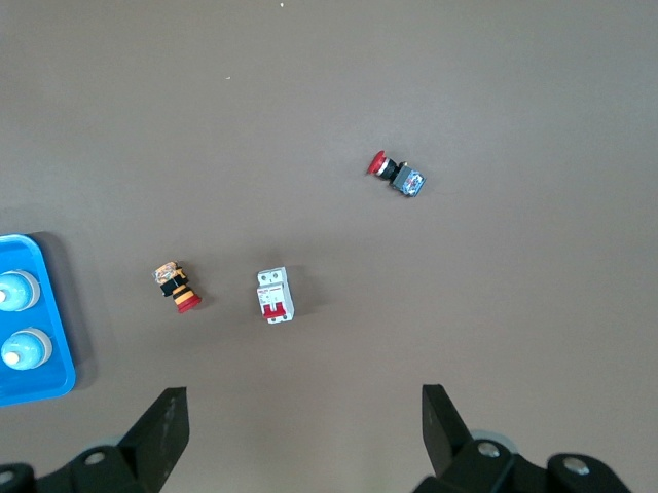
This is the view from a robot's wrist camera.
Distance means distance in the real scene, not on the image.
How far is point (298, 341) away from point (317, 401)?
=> About 0.107 metres
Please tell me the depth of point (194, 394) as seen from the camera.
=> About 0.652 metres
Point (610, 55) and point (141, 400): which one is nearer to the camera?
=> Point (610, 55)
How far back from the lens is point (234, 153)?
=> About 0.595 metres
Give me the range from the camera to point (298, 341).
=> About 0.636 metres
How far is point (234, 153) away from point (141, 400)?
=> About 0.433 metres
